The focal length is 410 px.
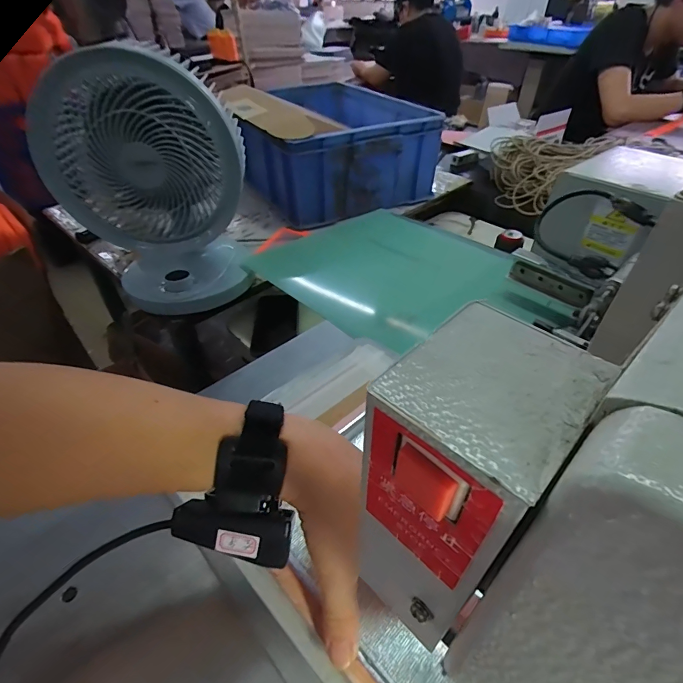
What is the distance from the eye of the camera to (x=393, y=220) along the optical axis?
721 mm

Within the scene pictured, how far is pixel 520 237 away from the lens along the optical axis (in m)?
0.676

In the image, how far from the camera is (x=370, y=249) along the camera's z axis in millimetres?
735

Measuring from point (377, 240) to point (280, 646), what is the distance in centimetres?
59.6

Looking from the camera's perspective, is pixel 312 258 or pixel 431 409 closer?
pixel 431 409

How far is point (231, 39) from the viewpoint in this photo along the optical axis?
4.120ft

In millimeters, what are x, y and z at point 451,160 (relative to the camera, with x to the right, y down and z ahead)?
(312, -517, 1155)

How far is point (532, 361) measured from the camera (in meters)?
0.105

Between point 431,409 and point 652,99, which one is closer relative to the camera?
point 431,409

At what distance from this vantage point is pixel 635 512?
2.54 inches

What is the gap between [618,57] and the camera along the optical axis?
1.373 m

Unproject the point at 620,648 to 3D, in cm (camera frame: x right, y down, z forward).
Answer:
(5.0, 5.5, 7.2)

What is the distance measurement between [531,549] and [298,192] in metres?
0.744

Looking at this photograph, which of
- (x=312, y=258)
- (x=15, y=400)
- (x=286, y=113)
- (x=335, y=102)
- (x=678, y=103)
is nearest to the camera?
(x=15, y=400)

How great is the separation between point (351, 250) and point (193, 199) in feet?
0.944

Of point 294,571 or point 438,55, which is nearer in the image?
point 294,571

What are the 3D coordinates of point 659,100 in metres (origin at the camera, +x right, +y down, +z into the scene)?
(1.001, -0.759, 1.278)

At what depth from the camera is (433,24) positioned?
1.810 metres

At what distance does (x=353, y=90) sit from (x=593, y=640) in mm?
1245

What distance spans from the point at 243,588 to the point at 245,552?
0.148 meters

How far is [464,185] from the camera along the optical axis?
0.960 m

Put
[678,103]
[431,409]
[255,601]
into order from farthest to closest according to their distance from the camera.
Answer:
[678,103] → [255,601] → [431,409]

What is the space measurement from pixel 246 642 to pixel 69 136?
0.579m
